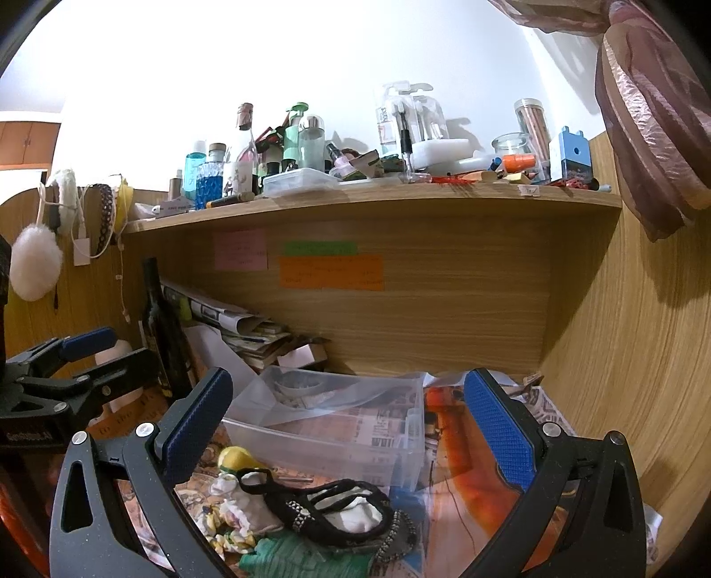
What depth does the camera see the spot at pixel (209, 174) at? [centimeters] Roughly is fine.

35

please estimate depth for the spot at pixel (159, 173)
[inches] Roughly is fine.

24

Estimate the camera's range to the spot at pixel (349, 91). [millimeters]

449

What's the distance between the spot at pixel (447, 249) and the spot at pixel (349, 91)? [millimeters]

375

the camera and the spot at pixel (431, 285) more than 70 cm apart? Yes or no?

no

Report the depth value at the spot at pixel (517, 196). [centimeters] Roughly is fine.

22

